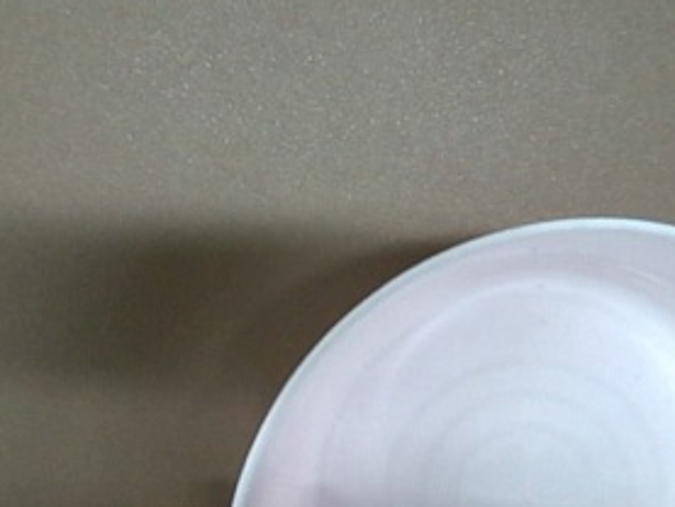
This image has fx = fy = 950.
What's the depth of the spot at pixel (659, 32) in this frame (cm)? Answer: about 18.8 cm
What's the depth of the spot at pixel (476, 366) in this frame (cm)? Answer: about 18.9 cm
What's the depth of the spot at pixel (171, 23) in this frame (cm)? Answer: about 18.1 cm
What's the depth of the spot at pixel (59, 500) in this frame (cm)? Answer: about 18.9 cm
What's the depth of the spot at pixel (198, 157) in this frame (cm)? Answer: about 18.4 cm
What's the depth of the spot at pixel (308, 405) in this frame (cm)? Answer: about 18.5 cm
